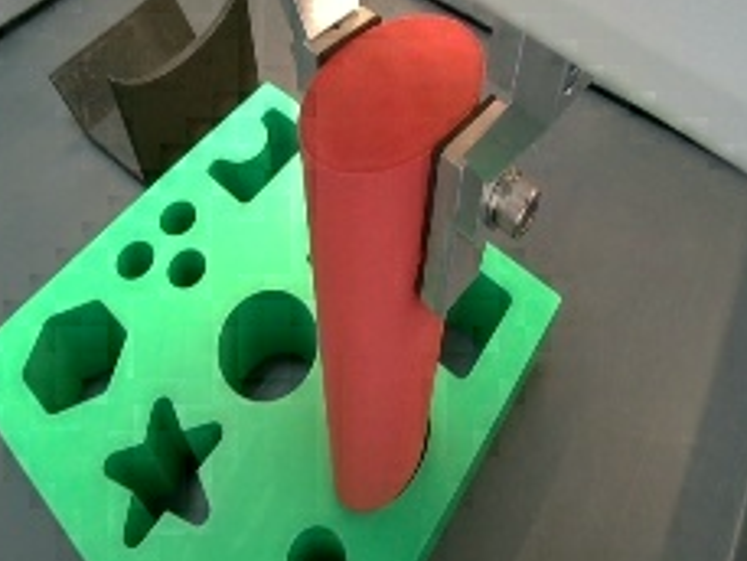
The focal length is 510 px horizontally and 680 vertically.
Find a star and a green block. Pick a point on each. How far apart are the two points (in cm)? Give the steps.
Star: at (161, 471), depth ≈ 26.5 cm
Green block: at (138, 393), depth ≈ 25.6 cm
Gap across the image ≈ 3.2 cm
Depth gap = 26.5 - 25.6 = 0.9 cm
Straight-line distance = √(gap across the image² + depth gap²) = √(3.2² + 0.9²) = 3.3 cm
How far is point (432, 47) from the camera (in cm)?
12.8
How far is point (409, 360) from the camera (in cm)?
16.0
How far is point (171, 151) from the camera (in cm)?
38.2
